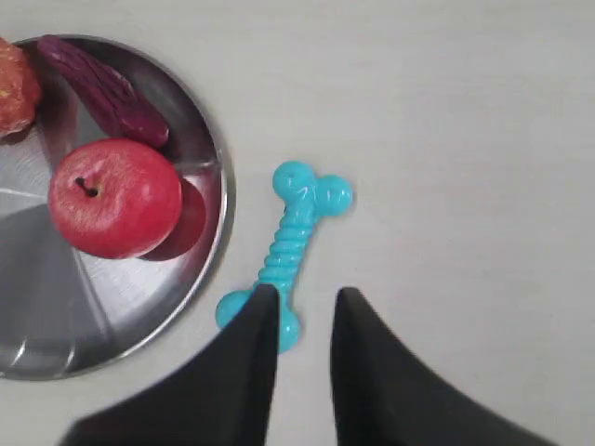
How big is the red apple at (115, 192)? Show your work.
Real span ≈ 7.8 cm
Edge pixels: (115, 138), (115, 258)
Apparent span = 258 - 138 = 120 px
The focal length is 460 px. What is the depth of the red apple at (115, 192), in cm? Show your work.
Distance = focal length · real span / apparent span = 460 · 7.8 / 120 = 29.9 cm
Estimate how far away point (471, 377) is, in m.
0.32
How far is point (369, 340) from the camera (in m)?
0.09
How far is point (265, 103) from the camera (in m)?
0.37
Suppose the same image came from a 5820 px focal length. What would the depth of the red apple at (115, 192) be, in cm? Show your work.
Distance = focal length · real span / apparent span = 5820 · 7.8 / 120 = 378.3 cm
